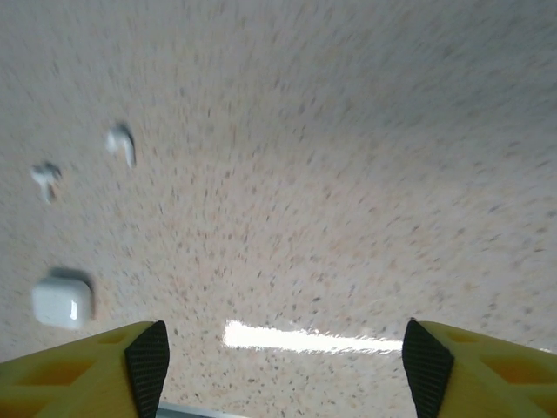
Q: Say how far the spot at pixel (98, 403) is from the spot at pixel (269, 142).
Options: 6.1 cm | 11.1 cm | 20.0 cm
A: 20.0 cm
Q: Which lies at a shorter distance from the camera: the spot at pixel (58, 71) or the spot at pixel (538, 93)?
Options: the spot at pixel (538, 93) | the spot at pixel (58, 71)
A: the spot at pixel (538, 93)
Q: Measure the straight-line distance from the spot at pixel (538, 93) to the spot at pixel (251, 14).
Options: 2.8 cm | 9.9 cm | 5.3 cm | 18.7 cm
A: 18.7 cm
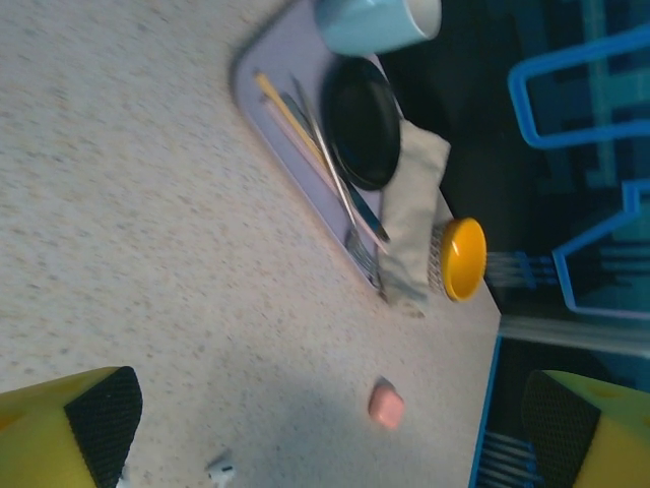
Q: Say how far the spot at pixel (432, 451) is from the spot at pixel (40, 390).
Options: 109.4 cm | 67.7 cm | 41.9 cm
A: 67.7 cm
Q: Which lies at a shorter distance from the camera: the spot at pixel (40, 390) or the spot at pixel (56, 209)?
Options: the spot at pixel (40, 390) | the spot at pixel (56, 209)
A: the spot at pixel (40, 390)
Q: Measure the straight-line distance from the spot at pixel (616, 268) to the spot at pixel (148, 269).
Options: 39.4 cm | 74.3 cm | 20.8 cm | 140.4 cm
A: 74.3 cm
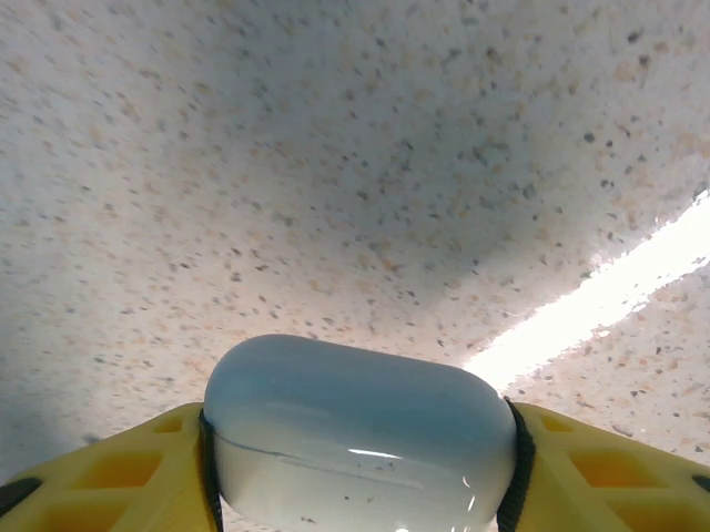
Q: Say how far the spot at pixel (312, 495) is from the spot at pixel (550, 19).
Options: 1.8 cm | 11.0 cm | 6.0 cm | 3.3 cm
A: 11.0 cm
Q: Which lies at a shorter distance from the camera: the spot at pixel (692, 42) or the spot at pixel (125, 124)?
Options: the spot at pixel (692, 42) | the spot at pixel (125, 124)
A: the spot at pixel (692, 42)
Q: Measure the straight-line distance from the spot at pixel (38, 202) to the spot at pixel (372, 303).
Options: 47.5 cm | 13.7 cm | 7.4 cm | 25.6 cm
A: 13.7 cm
